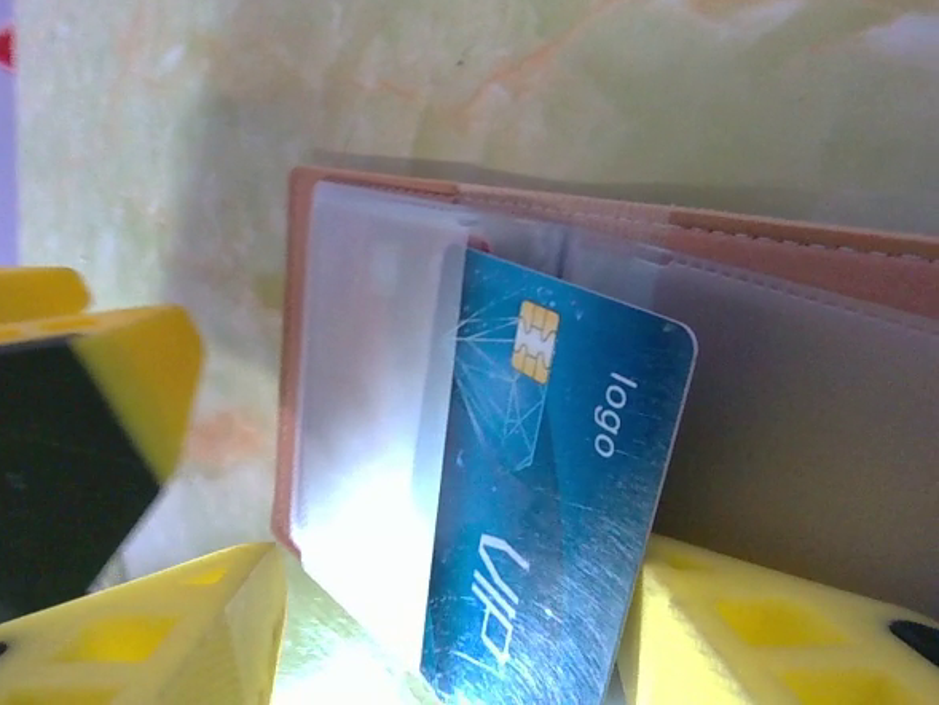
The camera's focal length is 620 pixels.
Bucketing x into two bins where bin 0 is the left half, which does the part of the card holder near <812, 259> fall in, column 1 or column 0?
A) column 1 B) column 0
A
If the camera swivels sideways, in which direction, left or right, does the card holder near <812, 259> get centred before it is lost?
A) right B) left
A
